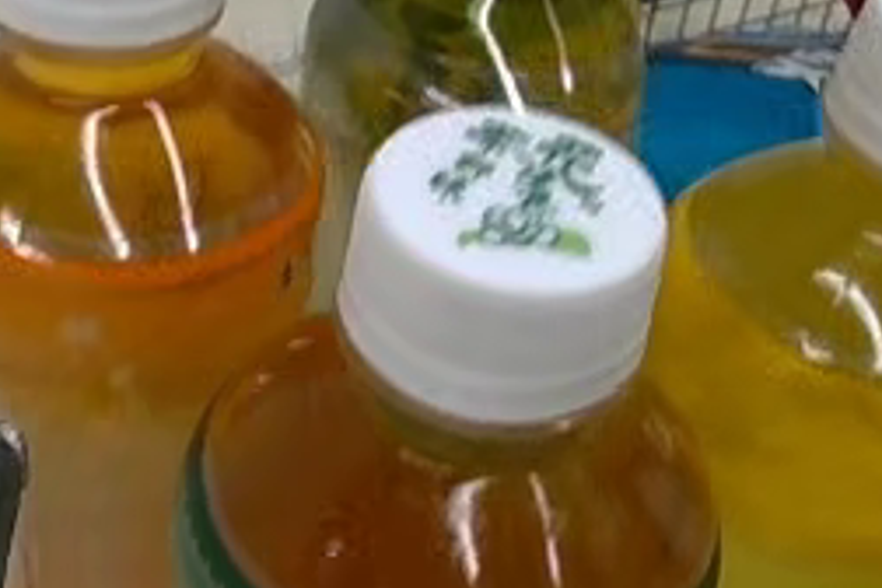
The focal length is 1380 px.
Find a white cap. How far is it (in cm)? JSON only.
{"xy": [502, 260], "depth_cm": 12.9}
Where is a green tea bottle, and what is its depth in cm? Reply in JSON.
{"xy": [488, 1], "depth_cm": 21.9}
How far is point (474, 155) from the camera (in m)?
0.141
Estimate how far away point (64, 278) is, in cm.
18.6
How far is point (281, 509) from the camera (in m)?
0.155
